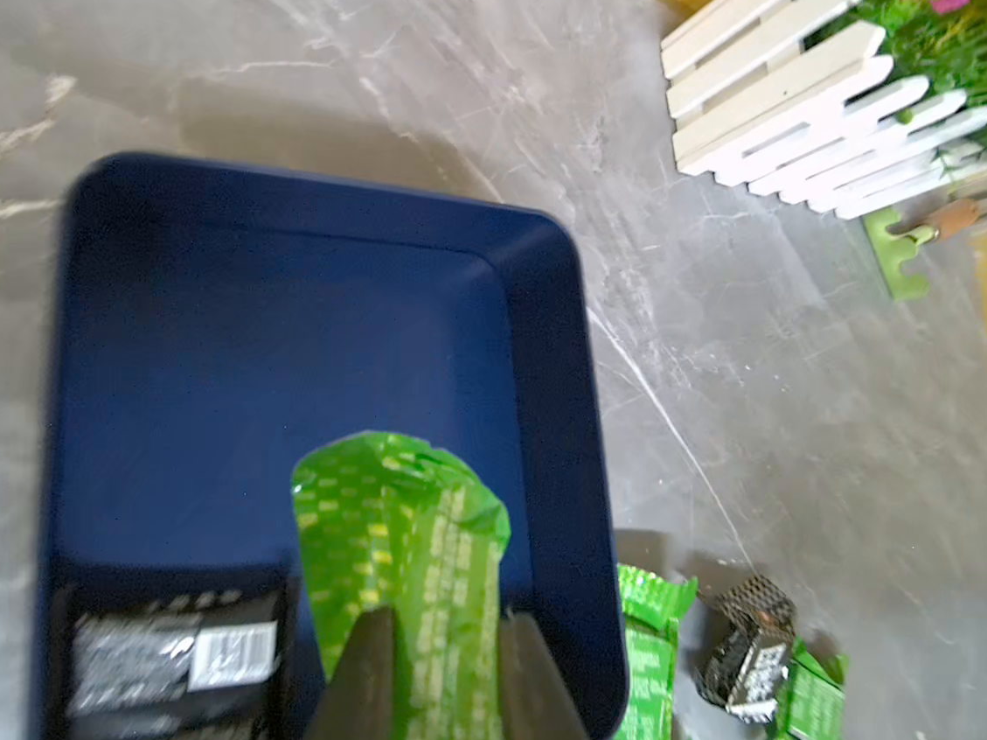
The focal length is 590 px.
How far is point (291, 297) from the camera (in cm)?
24.0
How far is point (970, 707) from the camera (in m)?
0.418
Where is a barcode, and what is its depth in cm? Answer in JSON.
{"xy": [233, 653], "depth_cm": 19.0}
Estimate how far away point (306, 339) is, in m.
0.239
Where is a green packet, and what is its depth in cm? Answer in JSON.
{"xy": [805, 727], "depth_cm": 31.2}
